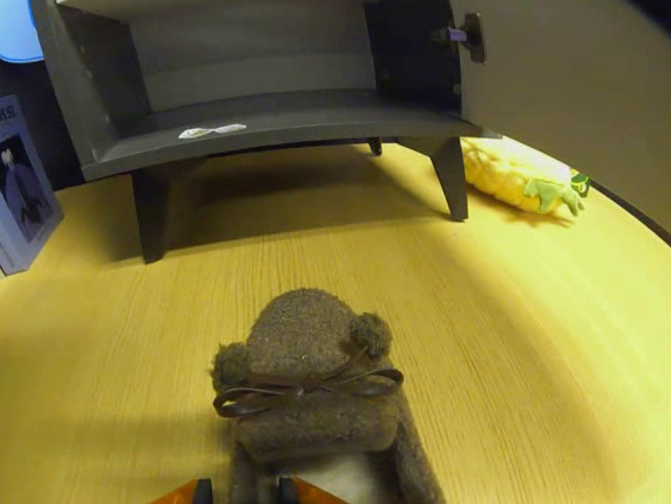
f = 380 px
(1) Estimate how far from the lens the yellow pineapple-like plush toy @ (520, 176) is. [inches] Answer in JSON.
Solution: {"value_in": 16.2}
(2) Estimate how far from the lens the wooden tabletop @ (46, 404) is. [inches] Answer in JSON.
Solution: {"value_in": 7.7}
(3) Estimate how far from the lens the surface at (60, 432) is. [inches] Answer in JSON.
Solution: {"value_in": 7.0}
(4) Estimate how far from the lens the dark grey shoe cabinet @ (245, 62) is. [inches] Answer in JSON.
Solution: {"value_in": 20.4}
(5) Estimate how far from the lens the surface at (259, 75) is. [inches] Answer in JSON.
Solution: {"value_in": 21.1}
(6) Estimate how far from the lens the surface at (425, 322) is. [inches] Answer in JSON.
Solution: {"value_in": 11.4}
